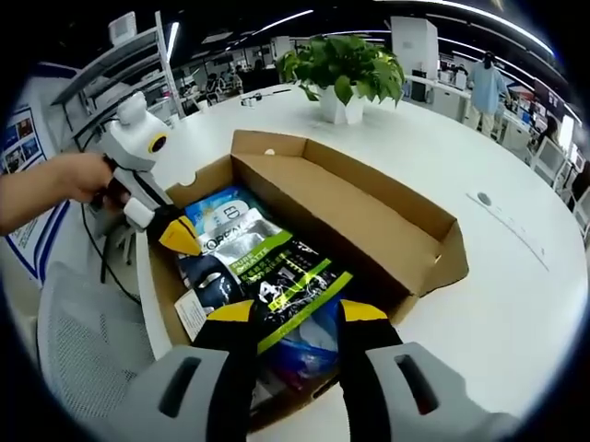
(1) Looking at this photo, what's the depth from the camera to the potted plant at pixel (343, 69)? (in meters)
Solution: 0.375 metres
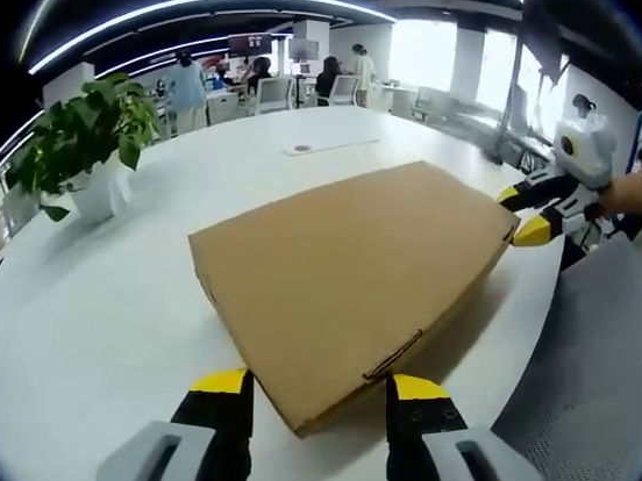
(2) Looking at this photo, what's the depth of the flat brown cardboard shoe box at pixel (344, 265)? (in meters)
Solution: 0.139 metres
